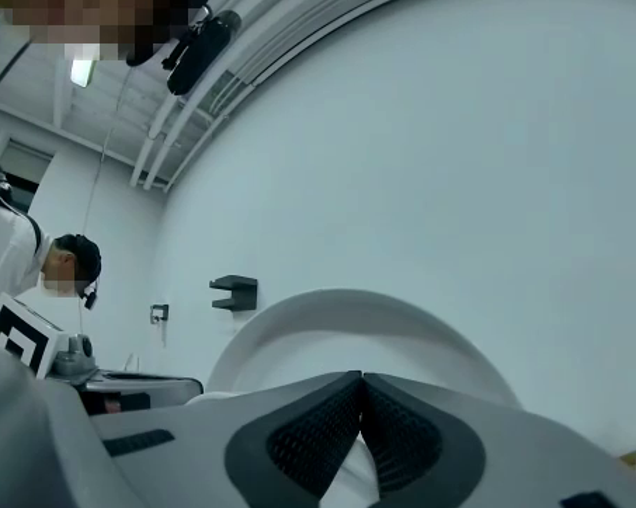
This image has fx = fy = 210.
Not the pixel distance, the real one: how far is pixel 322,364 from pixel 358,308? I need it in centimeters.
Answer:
around 7.0 centimeters
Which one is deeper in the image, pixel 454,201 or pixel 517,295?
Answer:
pixel 454,201
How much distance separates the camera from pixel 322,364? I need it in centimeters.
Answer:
around 19.2 centimeters
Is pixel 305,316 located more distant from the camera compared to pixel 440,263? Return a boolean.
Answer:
false
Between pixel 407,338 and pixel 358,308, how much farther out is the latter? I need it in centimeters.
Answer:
around 2.6 centimeters
